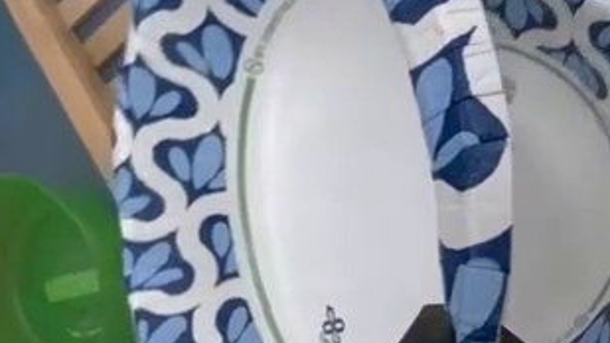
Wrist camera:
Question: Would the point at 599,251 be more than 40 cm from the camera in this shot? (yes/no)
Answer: no

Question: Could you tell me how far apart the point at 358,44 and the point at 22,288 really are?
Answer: 27.5 cm

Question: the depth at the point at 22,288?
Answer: 36.4 cm

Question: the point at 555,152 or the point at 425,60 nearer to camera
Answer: the point at 425,60

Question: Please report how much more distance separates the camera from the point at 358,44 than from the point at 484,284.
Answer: 8.4 cm

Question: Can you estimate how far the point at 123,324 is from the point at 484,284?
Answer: 25.6 cm

